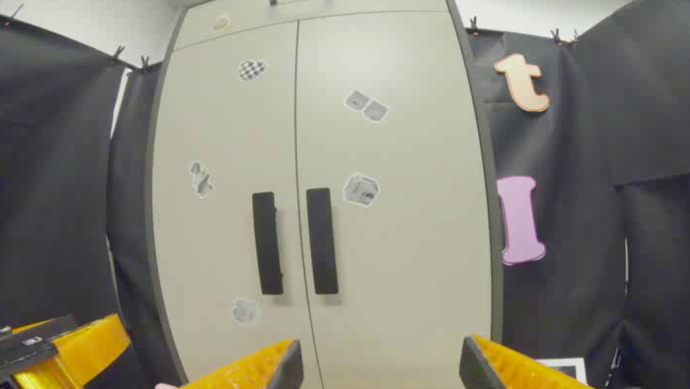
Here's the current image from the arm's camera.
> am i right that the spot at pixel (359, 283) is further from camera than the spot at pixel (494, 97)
no
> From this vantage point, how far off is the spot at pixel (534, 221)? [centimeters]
roughly 81.3 centimetres
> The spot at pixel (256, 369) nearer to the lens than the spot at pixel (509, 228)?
yes
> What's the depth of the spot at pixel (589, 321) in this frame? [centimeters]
roughly 73.3 centimetres
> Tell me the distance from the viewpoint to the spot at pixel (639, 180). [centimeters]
roughly 65.7 centimetres
